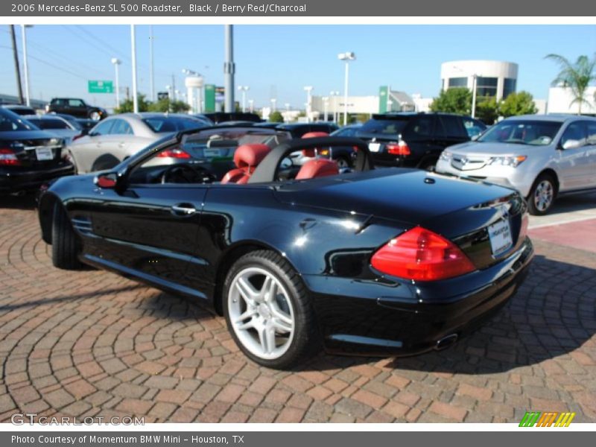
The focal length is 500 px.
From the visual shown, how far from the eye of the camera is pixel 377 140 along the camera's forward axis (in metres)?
10.1

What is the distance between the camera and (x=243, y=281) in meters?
2.98

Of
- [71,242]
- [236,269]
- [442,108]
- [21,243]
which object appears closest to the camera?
[236,269]

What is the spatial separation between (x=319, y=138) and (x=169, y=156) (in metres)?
2.46

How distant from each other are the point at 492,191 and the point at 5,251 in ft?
16.6

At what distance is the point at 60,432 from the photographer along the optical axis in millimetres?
2404

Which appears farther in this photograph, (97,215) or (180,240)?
(97,215)

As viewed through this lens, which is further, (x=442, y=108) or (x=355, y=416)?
(x=442, y=108)

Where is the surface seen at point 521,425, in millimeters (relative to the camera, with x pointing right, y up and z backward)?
(1100, -990, -2465)

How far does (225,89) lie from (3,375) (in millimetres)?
15534

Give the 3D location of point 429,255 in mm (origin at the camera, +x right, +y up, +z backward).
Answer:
(643, -155, -2455)

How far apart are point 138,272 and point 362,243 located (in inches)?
78.7

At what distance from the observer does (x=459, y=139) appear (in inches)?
423

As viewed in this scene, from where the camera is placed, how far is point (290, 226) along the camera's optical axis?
2748 millimetres

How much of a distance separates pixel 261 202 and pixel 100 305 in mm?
1810

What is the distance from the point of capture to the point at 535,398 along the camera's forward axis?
2.69 meters

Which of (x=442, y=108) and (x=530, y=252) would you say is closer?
(x=530, y=252)

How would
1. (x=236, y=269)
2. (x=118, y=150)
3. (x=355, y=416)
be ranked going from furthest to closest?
(x=118, y=150) > (x=236, y=269) > (x=355, y=416)

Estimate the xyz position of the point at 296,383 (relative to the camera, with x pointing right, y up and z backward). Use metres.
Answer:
(-0.01, -0.90, -2.84)

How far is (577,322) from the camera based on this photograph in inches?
145

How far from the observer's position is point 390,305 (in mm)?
2447

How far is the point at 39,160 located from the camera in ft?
25.3

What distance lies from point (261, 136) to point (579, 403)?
3.09 meters
